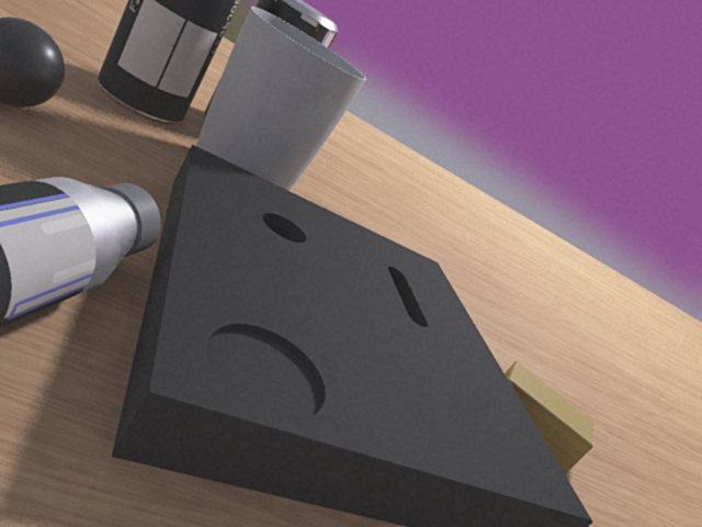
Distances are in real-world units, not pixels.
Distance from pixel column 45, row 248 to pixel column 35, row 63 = 17.2 centimeters
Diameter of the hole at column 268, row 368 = 4.7 centimeters
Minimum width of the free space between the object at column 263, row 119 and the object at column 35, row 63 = 8.8 centimeters
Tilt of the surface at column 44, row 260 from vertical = 34°
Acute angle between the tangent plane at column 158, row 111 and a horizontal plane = 90°
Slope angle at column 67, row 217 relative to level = 27°
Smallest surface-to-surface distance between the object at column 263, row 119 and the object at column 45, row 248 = 13.0 centimeters
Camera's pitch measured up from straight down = 69°
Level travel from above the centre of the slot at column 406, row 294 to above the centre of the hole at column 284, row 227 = 8.0 centimeters
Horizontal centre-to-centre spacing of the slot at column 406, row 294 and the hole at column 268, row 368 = 14.4 centimeters
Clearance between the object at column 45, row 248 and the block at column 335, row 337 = 0.6 centimeters
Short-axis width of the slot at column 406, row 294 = 1.3 centimeters
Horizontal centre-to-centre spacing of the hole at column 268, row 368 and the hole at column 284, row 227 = 12.6 centimeters
